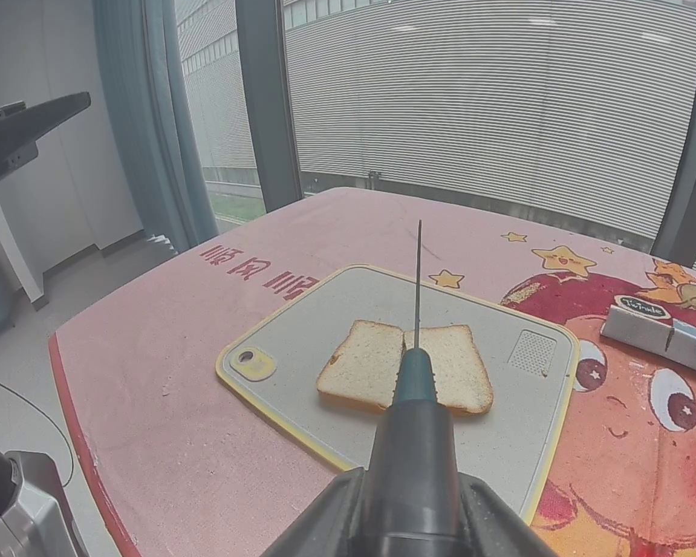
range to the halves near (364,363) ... 9 in
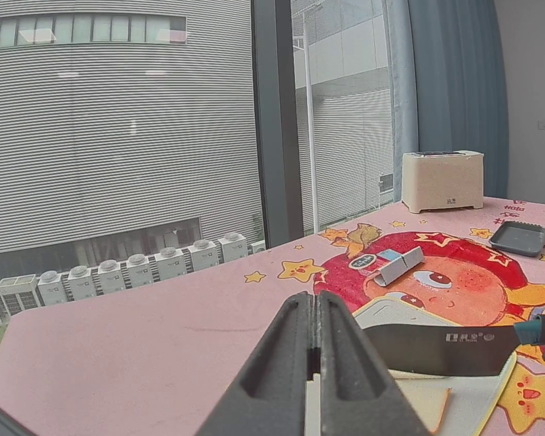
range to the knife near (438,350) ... 8 in
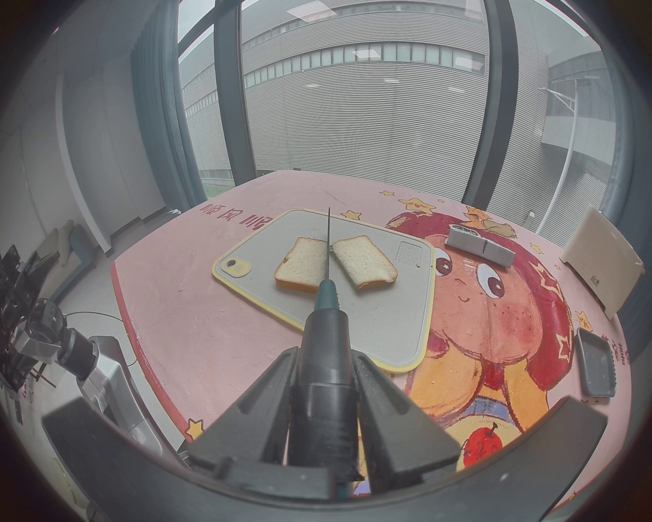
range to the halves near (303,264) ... 8 in
